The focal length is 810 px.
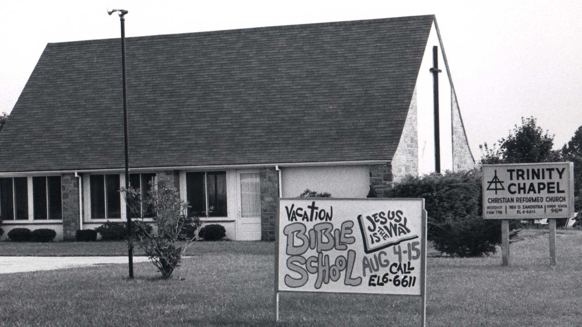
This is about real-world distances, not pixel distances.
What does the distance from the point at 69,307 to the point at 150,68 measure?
73.9ft

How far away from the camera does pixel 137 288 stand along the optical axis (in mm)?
13750

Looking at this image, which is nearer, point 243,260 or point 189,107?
point 243,260

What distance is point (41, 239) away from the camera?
3019cm

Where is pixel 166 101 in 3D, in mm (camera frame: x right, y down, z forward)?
(-4842, -2388, 31594)

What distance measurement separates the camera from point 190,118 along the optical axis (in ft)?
101

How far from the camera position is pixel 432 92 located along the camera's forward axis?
3222 centimetres

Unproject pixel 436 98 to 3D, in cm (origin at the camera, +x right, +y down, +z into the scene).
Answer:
(579, -258, 3238)

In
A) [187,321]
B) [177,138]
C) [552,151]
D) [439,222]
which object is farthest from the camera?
[552,151]

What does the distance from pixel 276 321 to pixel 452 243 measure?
397 inches

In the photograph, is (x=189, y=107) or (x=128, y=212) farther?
(x=189, y=107)

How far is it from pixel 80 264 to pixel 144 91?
44.2 feet

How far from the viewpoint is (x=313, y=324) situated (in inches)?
400

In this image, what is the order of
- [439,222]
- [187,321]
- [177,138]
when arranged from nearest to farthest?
[187,321] < [439,222] < [177,138]

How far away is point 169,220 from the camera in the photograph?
583 inches

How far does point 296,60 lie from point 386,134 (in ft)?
19.6

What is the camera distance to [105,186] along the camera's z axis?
3025cm

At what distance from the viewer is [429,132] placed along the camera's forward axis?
31578 millimetres

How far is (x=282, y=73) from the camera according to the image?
3136 centimetres

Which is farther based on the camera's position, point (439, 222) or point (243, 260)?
point (439, 222)

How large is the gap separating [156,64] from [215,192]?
7.10m

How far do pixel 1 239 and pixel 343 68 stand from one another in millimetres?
14527

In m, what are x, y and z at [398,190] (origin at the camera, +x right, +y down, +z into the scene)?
(3.52, 0.88, 26.55)
